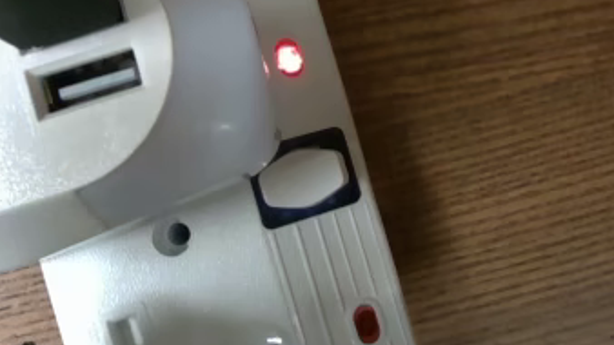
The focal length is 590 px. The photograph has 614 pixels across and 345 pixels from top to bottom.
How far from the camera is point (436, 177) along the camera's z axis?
0.134 metres

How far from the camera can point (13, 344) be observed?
0.138m

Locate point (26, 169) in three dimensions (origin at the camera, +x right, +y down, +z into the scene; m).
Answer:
(-0.036, 0.000, 0.077)

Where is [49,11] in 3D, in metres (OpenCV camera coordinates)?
(-0.030, -0.019, 0.068)

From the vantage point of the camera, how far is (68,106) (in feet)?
0.261

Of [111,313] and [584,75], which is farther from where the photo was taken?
[584,75]

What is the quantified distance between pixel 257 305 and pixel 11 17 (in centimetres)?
6.6

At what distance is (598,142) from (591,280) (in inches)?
1.26

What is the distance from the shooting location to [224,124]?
3.22 inches

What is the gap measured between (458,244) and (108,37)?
0.090 meters

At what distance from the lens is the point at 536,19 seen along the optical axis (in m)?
0.134

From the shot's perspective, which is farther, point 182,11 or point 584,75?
point 584,75

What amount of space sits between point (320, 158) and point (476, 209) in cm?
4.3

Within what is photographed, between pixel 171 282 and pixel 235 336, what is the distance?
16 mm

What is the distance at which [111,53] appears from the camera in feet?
0.257

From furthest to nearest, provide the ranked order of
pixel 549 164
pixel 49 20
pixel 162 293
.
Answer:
pixel 549 164
pixel 162 293
pixel 49 20

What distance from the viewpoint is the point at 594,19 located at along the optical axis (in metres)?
0.133

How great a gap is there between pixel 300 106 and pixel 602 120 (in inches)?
2.84

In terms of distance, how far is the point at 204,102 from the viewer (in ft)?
0.263

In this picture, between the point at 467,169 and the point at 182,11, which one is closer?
the point at 182,11

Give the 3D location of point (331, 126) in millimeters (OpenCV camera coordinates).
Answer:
(5, -9, 117)

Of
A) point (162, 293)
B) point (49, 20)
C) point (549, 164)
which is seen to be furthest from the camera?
point (549, 164)

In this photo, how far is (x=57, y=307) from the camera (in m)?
0.111
